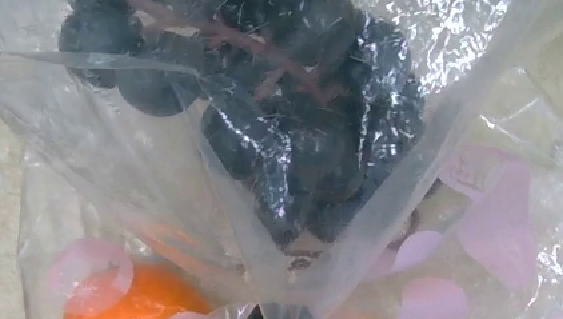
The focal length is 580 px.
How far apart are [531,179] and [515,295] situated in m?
0.05

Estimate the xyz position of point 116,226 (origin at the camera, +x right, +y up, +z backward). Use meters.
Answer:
(-0.063, -0.026, -0.224)

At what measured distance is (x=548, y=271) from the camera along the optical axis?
22.5 centimetres

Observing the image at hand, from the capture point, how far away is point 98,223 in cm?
22.6

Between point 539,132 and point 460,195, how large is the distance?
4.5 cm

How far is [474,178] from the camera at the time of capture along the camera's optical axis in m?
0.22

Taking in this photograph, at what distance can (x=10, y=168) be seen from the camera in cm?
23.8

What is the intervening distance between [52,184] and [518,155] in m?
0.19

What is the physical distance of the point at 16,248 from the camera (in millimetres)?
236

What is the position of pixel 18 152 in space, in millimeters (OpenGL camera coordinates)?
(-108, 3, -238)

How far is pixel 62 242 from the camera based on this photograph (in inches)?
9.01

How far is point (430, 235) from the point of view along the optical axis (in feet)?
0.72

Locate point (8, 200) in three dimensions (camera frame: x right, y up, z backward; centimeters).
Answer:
(-11.1, -1.7, -23.8)

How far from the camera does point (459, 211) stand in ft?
0.72

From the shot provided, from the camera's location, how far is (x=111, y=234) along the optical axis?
226 mm
